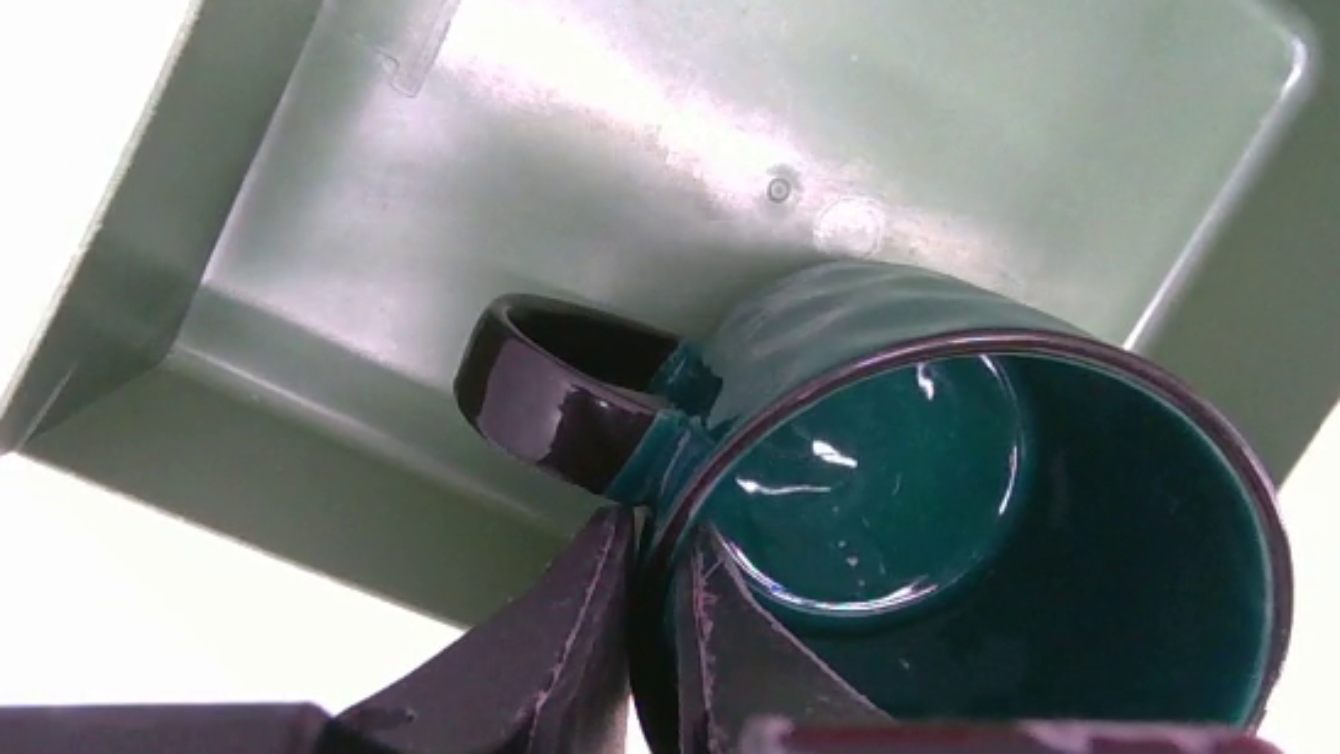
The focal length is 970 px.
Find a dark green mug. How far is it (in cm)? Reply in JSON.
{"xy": [990, 512], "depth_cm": 18.4}
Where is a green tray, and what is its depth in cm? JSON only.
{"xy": [1130, 79], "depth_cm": 20.8}
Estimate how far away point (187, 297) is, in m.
0.19
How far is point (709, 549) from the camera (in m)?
0.12
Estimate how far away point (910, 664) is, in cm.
17.7
